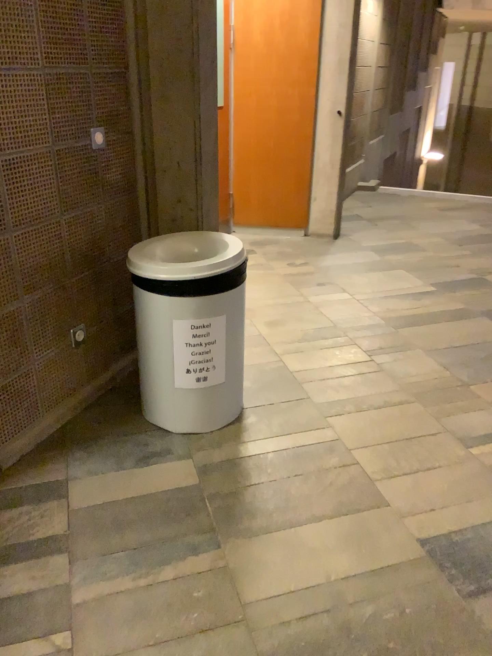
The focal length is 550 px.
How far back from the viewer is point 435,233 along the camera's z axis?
496 centimetres

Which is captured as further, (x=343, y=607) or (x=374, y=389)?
(x=374, y=389)

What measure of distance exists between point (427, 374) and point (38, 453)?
1.79 meters

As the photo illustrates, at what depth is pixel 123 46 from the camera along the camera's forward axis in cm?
220

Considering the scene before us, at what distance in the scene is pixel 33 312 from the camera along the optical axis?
6.59ft

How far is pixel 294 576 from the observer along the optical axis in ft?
5.25

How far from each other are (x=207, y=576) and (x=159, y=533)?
23 cm

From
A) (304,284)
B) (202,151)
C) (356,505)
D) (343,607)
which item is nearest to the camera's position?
(343,607)

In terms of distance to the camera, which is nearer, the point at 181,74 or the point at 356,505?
the point at 356,505

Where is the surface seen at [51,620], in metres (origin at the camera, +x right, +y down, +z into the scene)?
(-0.52, 0.81, 1.47)

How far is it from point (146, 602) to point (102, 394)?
110cm

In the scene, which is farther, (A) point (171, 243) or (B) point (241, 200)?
(B) point (241, 200)

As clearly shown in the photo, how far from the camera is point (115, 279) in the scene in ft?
8.03

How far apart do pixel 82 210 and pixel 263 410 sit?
112 cm

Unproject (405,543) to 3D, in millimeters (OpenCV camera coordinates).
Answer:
(504, 701, 1721)

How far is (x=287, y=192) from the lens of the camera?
185 inches

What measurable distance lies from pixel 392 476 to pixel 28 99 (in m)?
1.82

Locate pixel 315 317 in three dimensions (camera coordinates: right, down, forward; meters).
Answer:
(0.42, -0.02, 3.25)

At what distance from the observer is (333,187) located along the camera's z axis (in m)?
4.53

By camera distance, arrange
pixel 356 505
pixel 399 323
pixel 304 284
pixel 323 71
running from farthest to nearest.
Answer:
pixel 323 71 → pixel 304 284 → pixel 399 323 → pixel 356 505

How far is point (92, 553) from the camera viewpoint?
166cm

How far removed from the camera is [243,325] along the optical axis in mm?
3100

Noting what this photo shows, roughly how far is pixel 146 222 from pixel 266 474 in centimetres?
129
